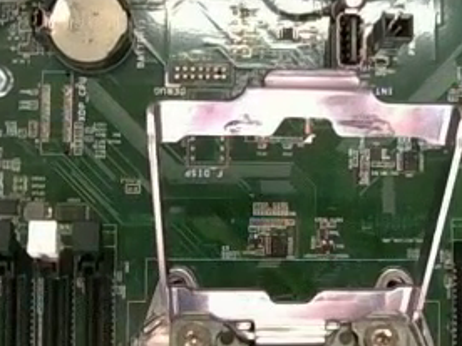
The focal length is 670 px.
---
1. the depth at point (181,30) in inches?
6.9 inches
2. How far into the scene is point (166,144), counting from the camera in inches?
6.8 inches
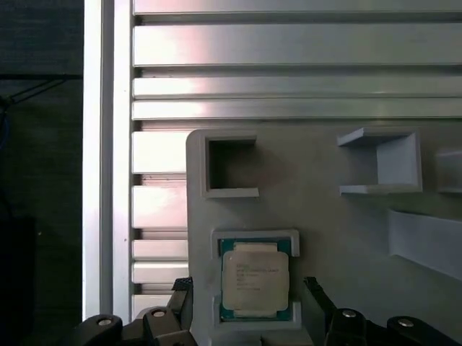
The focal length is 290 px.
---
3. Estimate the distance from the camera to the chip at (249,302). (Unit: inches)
7.3 inches
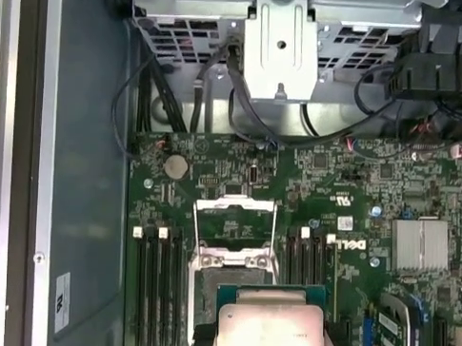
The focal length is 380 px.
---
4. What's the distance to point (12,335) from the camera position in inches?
6.6 inches
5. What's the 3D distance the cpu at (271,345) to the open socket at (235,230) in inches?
6.9 inches
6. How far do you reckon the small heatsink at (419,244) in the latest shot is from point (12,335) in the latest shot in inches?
11.5 inches
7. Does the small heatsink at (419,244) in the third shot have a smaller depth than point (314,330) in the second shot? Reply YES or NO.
NO
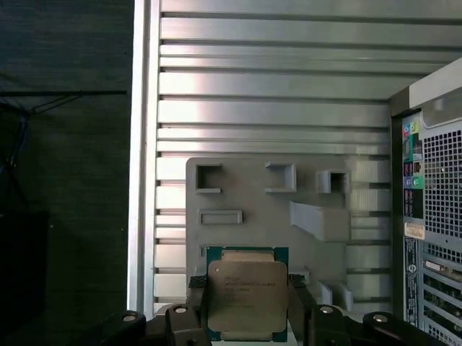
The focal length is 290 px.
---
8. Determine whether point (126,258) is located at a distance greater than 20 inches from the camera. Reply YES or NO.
YES
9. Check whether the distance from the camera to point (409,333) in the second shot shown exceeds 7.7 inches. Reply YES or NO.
NO
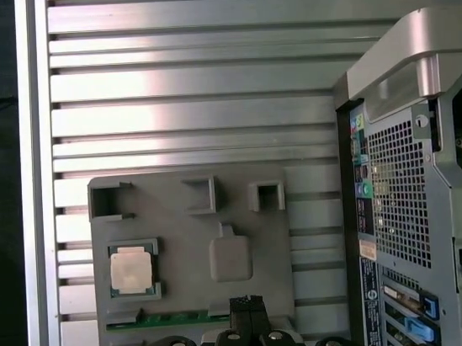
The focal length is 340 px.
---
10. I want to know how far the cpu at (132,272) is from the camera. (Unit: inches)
13.7 inches
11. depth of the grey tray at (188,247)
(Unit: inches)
14.4 inches
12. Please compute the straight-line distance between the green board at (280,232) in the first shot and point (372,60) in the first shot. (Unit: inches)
2.0 inches
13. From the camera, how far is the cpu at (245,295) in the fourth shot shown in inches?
6.0 inches
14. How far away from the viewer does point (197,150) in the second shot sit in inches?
8.0 inches
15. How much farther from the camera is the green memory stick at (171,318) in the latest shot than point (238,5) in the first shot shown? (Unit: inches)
6.8 inches
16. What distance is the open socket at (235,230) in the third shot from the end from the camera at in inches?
12.6 inches
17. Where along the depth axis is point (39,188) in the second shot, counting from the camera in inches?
41.8 inches
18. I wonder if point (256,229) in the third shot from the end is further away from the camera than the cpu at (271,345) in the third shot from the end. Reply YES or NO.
YES
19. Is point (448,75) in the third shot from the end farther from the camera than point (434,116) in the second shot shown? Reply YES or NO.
YES
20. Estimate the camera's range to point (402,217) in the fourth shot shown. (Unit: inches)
15.0 inches
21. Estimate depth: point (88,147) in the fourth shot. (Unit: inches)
48.4 inches
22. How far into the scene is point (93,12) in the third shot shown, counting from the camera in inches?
9.3 inches
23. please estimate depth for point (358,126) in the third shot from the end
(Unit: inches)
12.3 inches
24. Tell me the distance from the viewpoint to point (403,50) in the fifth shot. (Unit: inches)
9.2 inches
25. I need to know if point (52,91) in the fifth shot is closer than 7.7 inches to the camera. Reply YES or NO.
NO
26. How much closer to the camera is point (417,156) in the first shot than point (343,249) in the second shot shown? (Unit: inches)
1.1 inches
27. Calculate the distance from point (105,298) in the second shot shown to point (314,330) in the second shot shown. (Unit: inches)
6.2 inches
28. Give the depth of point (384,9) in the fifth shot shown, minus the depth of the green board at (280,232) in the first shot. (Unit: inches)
8.9 inches
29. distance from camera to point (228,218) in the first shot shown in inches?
6.7 inches
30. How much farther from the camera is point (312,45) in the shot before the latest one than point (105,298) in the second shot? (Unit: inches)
7.8 inches
